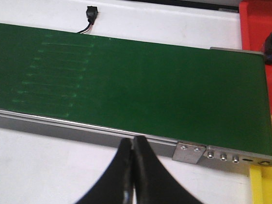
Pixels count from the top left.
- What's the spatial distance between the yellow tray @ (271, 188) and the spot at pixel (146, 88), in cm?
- Roughly 21.0 cm
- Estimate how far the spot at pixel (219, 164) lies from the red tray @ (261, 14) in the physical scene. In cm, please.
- Roughly 31.6 cm
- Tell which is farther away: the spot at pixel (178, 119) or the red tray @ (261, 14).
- The red tray @ (261, 14)
